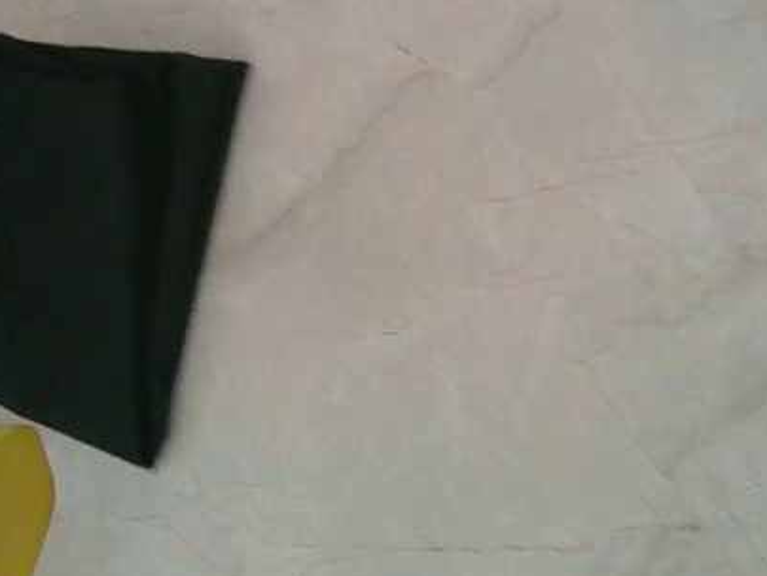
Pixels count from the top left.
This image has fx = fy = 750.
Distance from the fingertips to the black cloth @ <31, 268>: 38 centimeters.
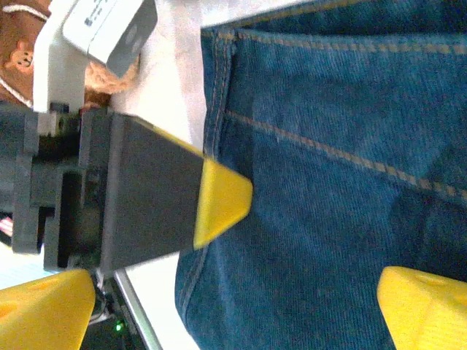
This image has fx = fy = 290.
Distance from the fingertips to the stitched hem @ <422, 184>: 7 centimeters.
